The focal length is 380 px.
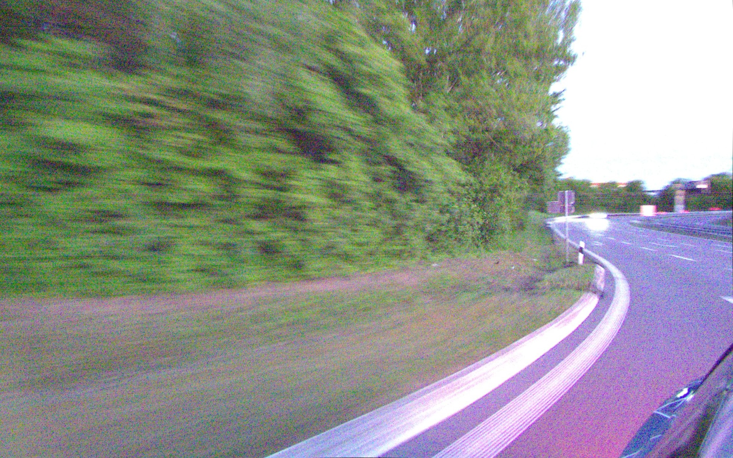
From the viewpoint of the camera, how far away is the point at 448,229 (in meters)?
13.0

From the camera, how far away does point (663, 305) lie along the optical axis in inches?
289

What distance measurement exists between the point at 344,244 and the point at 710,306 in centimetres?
706

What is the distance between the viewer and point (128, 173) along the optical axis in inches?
213

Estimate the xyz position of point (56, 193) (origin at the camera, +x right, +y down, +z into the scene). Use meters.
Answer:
(-5.13, -0.50, 6.38)

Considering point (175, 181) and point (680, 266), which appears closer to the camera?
point (175, 181)

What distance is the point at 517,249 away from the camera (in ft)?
60.1

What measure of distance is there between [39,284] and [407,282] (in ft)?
21.9

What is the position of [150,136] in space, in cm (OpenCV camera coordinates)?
(-331, -133, 595)

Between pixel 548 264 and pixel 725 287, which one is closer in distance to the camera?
pixel 725 287

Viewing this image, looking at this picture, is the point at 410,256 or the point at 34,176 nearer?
the point at 34,176

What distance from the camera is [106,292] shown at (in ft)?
18.2

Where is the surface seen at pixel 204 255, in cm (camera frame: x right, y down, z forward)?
(-269, 51, 651)

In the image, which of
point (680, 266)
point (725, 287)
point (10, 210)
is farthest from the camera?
point (680, 266)

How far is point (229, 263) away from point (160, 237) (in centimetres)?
115

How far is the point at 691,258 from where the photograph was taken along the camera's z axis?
1607cm

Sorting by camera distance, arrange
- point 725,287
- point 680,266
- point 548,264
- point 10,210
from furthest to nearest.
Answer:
point 548,264
point 680,266
point 725,287
point 10,210

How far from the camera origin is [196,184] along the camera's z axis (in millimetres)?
7044

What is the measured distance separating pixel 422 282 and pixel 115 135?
6.79 m

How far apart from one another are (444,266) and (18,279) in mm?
9456

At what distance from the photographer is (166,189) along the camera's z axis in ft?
19.0

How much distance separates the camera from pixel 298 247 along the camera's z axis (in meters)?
7.52

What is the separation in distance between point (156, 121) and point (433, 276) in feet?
22.7
